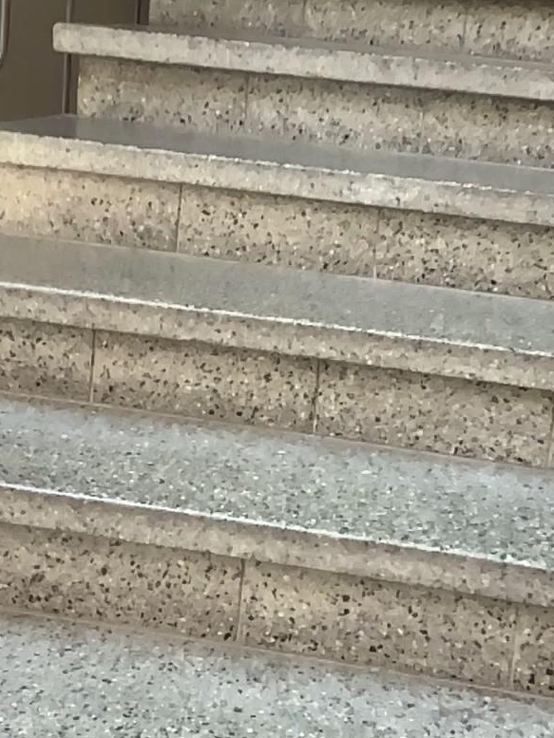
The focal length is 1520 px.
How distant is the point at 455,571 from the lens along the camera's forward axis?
164cm

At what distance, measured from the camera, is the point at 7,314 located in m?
2.03

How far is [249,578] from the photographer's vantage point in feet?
5.63

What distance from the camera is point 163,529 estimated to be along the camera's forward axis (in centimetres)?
171

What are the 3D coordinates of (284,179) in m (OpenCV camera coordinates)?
(0.01, -0.28, 2.26)

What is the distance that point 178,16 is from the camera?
2.78 metres

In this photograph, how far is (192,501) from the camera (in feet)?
5.71

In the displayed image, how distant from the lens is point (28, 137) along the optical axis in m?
2.33

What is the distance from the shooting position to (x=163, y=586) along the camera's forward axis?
1739 millimetres

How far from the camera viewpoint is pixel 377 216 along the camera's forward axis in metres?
2.22
